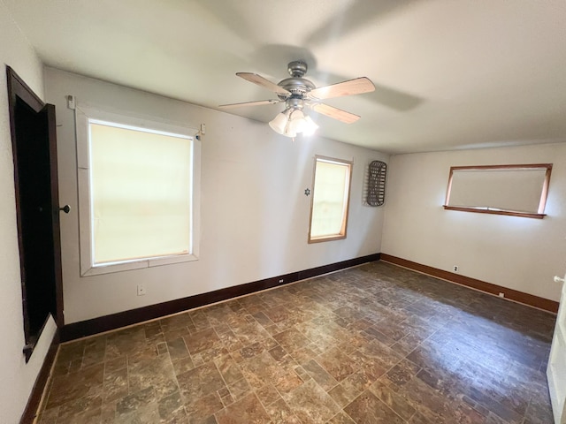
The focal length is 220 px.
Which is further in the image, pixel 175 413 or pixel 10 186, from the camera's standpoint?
pixel 175 413

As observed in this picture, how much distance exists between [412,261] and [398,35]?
4.37 m

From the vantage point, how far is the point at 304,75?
160cm

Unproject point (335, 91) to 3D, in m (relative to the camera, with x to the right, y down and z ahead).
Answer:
(0.33, -0.75, 1.38)

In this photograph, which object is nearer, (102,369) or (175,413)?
(175,413)

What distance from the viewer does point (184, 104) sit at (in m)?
2.38

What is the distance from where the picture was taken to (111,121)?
2027mm

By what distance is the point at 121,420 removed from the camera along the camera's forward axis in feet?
4.53

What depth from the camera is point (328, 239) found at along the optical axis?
3965 mm

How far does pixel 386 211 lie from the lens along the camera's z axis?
4965mm

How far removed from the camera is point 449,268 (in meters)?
4.02

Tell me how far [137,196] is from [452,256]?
4.92 m

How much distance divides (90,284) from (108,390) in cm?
95

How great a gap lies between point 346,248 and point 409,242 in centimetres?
140

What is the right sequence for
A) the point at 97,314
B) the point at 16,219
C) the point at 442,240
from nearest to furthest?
the point at 16,219, the point at 97,314, the point at 442,240

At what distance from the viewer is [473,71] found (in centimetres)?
146

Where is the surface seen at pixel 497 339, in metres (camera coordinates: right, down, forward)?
(2.33, 1.39, 2.41)

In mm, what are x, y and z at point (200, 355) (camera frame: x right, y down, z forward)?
(-723, 1257, 1942)

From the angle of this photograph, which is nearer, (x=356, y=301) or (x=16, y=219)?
(x=16, y=219)

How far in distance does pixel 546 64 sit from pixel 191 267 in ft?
10.8

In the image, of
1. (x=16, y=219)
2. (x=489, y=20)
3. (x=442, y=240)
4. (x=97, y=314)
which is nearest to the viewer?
(x=489, y=20)

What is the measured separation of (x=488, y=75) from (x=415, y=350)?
7.76ft

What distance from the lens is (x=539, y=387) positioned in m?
1.81
